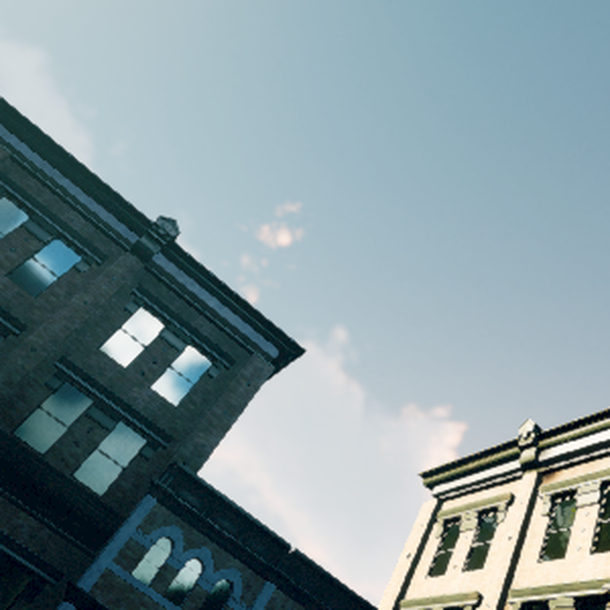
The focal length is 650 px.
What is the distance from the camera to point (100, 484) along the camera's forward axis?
19208 mm

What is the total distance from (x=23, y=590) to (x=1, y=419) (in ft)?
13.5

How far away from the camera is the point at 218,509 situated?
63.5ft

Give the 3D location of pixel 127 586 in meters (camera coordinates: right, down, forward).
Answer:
(-4.03, 6.77, 17.83)

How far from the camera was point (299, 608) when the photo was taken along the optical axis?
19.2m

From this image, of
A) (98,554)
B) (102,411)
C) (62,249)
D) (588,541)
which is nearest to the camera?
(588,541)

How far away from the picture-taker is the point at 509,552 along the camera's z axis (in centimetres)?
1735

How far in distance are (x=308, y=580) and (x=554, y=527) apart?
23.5ft

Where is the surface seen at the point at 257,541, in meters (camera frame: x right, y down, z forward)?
(-1.07, 6.51, 19.43)

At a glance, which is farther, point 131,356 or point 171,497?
point 131,356

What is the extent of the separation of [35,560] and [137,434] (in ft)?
12.3

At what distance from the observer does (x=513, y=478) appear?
770 inches

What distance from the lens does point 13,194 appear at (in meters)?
20.8

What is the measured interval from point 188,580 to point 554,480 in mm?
10150

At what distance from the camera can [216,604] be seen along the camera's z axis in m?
18.6

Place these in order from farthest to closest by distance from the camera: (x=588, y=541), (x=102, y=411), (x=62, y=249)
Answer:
(x=62, y=249), (x=102, y=411), (x=588, y=541)

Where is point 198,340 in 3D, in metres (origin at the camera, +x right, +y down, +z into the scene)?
(-3.04, 1.02, 21.54)

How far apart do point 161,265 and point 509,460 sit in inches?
493

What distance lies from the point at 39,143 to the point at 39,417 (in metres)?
8.16

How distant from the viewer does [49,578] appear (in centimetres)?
1775

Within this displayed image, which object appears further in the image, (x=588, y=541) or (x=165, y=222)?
(x=165, y=222)

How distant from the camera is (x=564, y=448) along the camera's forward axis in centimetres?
1800

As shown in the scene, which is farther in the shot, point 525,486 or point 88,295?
point 88,295
